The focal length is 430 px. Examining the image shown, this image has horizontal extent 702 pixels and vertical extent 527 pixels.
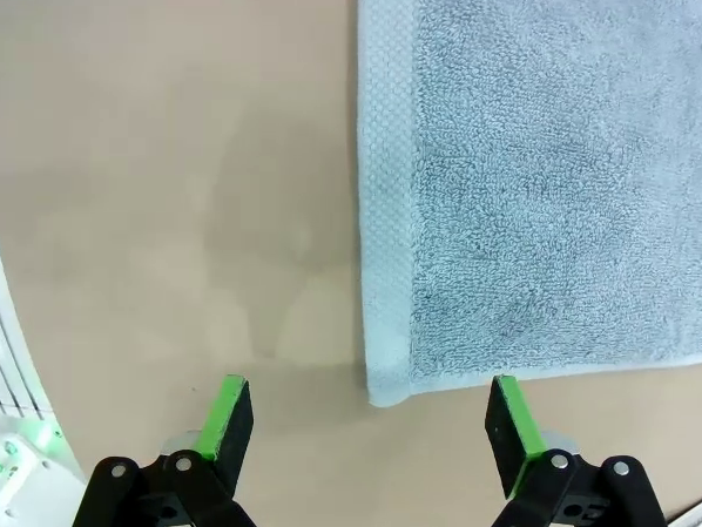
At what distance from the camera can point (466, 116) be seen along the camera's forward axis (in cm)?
13.0

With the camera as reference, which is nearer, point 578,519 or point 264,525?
point 578,519

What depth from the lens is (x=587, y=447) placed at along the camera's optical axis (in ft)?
0.644

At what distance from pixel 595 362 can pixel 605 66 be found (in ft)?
0.426

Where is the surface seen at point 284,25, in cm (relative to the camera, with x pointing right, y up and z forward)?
(-2.1, 7.4, 11.7)

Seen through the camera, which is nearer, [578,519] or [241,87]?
[578,519]

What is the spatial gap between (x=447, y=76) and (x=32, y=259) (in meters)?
0.171

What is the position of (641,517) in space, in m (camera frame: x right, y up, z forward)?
(0.063, -0.054, 0.064)

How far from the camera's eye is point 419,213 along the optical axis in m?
0.142

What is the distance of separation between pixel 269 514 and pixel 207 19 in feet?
0.750

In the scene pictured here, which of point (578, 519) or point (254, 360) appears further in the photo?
point (254, 360)

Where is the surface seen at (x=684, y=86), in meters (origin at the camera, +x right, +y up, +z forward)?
(0.138, 0.075, 0.126)

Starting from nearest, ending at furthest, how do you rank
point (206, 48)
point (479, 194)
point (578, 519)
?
1. point (578, 519)
2. point (206, 48)
3. point (479, 194)

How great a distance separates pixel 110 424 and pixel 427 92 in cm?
19.6

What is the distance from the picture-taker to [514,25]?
0.118 metres

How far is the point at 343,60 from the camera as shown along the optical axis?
12.2 centimetres

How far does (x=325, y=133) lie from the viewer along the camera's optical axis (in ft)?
0.429

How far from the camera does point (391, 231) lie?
0.473 ft

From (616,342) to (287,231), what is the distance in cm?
15.5

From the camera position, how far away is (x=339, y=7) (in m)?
0.115

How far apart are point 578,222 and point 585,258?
0.054 feet

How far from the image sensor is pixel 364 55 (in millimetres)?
122

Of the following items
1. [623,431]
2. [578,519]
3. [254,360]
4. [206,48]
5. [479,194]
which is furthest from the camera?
[623,431]
